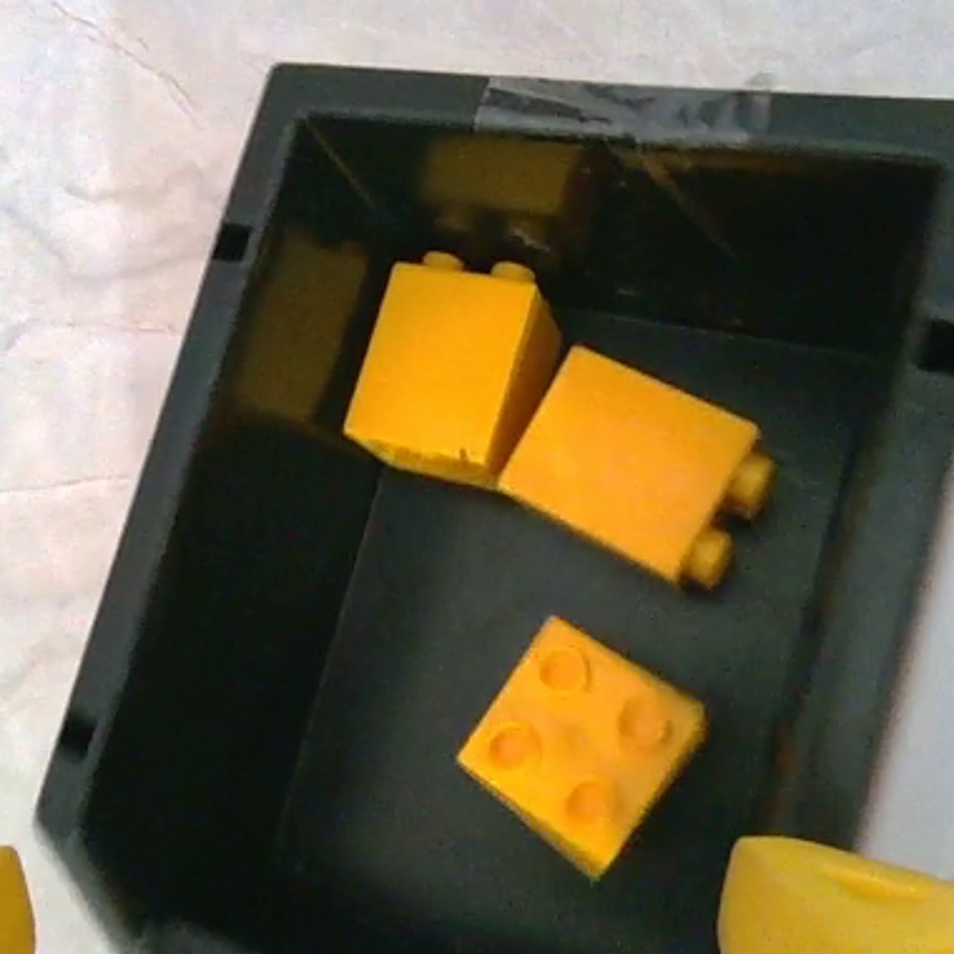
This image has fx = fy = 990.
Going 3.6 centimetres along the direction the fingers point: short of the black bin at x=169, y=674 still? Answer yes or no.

Yes

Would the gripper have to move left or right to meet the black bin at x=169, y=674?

Left

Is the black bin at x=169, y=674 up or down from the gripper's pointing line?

Down

